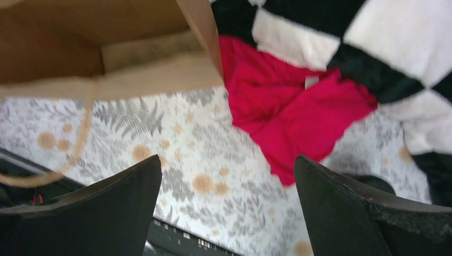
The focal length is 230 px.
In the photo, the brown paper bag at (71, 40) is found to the left of the gripper.
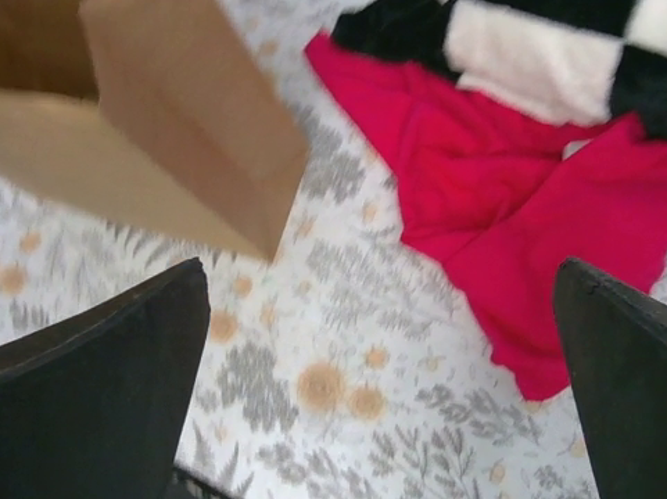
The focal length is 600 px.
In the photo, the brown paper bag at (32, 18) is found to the left of the gripper.
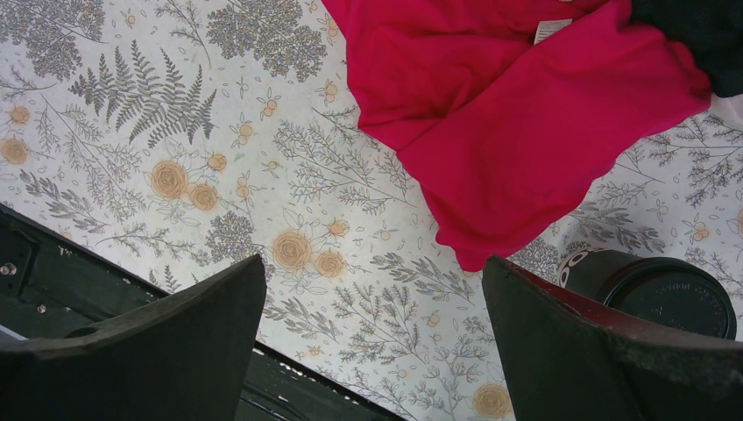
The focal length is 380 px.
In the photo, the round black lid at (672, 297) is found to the right of the gripper.
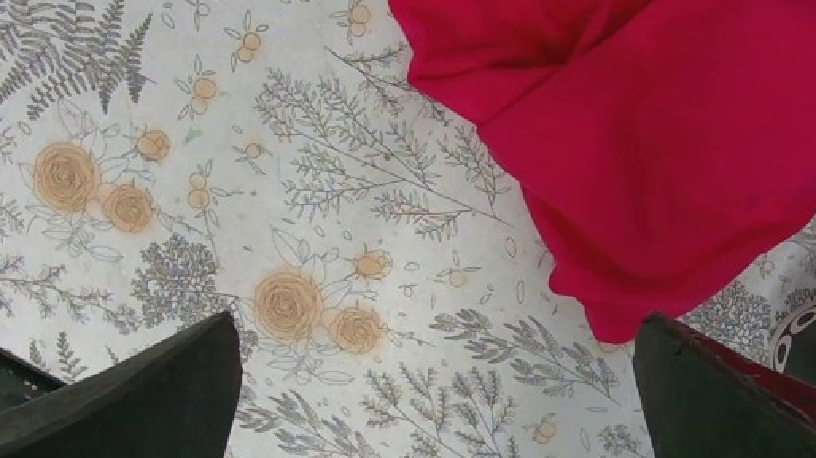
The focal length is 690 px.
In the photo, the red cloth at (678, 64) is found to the right of the gripper.
